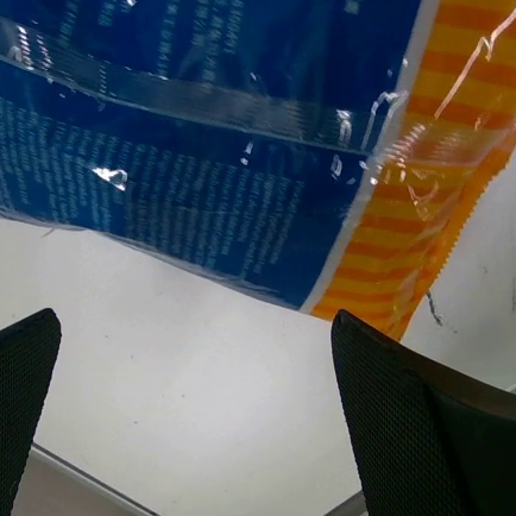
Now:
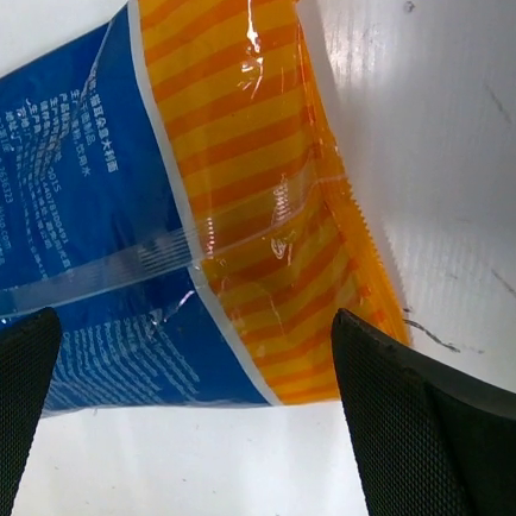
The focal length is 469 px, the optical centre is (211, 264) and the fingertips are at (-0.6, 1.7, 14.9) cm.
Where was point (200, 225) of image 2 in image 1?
[406, 125]
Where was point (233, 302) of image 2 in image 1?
[376, 212]
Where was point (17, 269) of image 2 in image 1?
[124, 43]
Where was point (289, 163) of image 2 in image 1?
[500, 114]
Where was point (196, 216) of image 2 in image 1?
[408, 115]
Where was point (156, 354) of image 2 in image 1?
[265, 222]
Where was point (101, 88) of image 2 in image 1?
out of view
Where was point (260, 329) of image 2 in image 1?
[369, 245]
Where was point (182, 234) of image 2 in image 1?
[381, 123]
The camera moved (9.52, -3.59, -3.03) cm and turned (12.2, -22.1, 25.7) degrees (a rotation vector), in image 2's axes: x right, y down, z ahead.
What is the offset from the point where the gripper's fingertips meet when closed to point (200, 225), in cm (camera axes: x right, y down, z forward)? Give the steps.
In image 1: (406, 125)
Lens distortion: small
Corrected for the turn = (406, 125) rotated by (-12.2, 22.1, -25.7) degrees = (560, 80)
Parallax in x = 560 - 200 = 360 px
Pixels from centre = 560 - 211 = 349 px
Depth = (focal length * move right - pixels from centre * move ahead) / parallax = (469 * 9.52 - 349 * (-3.03)) / 360 = (4464.88 - (-1057.47)) / 360 = 5522.35 / 360 = 15.3 cm
Right of the camera = (x - centre x) * depth / focal length = (200 - 211) * 15.3 / 469 = -0.4 cm
Down from the camera = (y - centre y) * depth / focal length = (225 - 264) * 15.3 / 469 = -1.3 cm
From the fingertips = (right, down, depth) - fingertips = (-0.4, -1.3, 15.3) - (-0.6, 1.7, 14.9) = (0.2, -3.0, 0.4) cm
Between the fingers? no
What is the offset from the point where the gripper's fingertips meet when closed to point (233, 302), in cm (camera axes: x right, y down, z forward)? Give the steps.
In image 1: (376, 212)
Lens distortion: small
Corrected for the turn = (376, 212) rotated by (-12.2, 22.1, -25.7) degrees = (584, 182)
Parallax in x = 584 - 233 = 351 px
Pixels from centre = 584 - 211 = 373 px
Depth = (focal length * move right - pixels from centre * move ahead) / parallax = (469 * 9.52 - 373 * (-3.03)) / 351 = (4464.88 - (-1130.19)) / 351 = 5595.07 / 351 = 15.9 cm
Right of the camera = (x - centre x) * depth / focal length = (233 - 211) * 15.9 / 469 = 0.7 cm
Down from the camera = (y - centre y) * depth / focal length = (302 - 264) * 15.9 / 469 = 1.3 cm
From the fingertips = (right, down, depth) - fingertips = (0.7, 1.3, 15.9) - (-0.6, 1.7, 14.9) = (1.3, -0.4, 1.0) cm
Between the fingers? maybe
